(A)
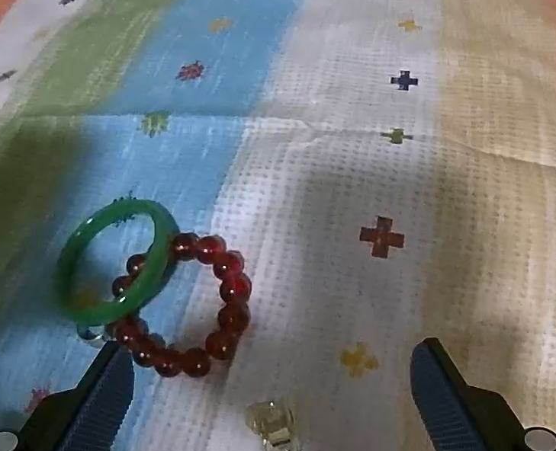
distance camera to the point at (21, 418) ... 196 millimetres
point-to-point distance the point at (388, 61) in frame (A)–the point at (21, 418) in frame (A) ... 294 millimetres
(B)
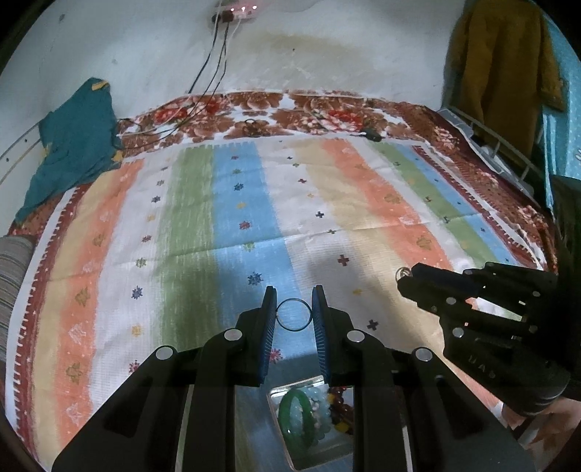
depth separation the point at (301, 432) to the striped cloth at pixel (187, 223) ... 209 millimetres
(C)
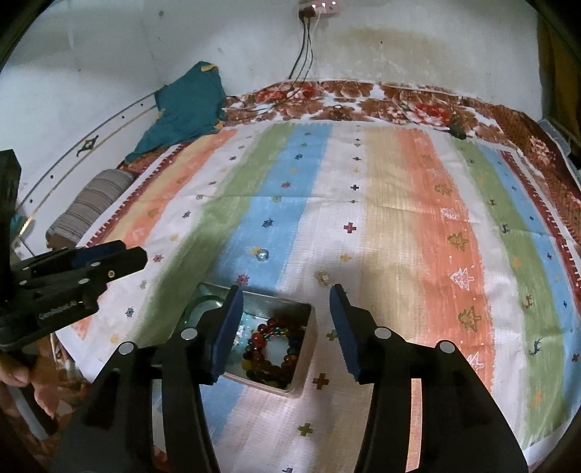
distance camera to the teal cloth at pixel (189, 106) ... 829 millimetres
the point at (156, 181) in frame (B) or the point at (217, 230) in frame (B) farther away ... the point at (156, 181) in frame (B)
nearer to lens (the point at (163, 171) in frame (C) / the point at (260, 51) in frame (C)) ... the point at (163, 171) in frame (C)
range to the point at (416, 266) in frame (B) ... 159 millimetres
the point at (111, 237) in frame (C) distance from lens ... 452 millimetres
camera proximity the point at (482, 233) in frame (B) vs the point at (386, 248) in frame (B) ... the point at (386, 248) in frame (B)
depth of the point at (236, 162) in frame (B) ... 541 millimetres
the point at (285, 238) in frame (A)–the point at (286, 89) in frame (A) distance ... 105 millimetres
